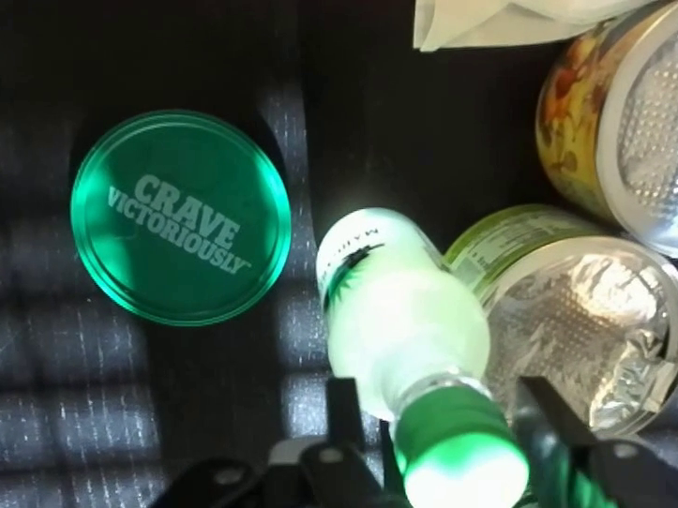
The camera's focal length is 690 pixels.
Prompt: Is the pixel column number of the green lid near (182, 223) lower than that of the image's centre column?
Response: yes

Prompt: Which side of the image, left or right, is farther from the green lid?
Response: right

